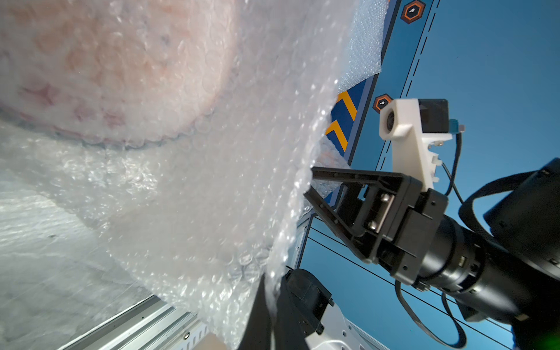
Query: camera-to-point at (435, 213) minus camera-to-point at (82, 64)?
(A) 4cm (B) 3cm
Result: A
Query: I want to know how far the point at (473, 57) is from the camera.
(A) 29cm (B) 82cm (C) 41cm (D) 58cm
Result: C
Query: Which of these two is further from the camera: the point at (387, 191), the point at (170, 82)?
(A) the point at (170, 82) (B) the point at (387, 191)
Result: B
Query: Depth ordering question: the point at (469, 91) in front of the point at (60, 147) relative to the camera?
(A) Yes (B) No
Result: B
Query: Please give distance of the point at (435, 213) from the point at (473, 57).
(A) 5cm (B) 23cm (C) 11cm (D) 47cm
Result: D
